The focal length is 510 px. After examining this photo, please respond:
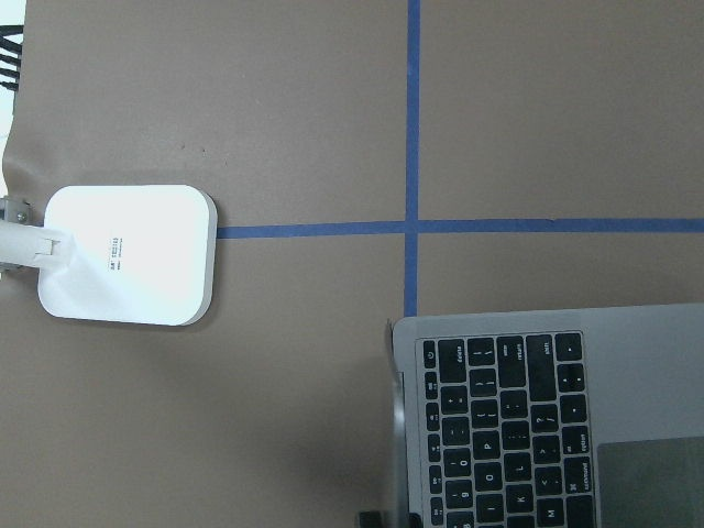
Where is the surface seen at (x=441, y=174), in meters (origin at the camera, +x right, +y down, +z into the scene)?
(0.070, -0.071, 0.396)

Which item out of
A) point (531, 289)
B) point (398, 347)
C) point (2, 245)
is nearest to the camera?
point (398, 347)

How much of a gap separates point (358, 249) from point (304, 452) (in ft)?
0.549

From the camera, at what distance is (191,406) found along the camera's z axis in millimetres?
433

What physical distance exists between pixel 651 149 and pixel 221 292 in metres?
0.348

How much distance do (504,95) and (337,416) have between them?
28.0cm

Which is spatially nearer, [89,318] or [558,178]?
[558,178]

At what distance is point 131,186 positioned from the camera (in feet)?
1.486

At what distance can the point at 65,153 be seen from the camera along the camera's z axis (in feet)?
1.610

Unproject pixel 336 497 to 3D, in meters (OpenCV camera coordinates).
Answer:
(-0.012, 0.179, 0.395)

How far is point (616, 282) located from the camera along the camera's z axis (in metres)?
0.358

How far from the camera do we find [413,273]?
1.298 ft

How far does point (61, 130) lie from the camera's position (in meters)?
0.495

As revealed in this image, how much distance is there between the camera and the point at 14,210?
0.479 metres

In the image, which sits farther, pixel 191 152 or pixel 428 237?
pixel 191 152

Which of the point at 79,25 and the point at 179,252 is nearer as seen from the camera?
the point at 179,252

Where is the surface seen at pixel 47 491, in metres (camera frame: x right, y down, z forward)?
(-0.277, 0.205, 0.462)

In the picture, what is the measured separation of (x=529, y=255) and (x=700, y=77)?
170mm

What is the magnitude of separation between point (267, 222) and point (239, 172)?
0.174ft

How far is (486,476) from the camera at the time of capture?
0.276 m

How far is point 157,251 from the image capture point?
1.443 ft

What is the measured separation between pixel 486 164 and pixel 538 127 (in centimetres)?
4.6

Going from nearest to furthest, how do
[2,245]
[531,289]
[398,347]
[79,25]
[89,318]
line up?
[398,347], [531,289], [2,245], [89,318], [79,25]
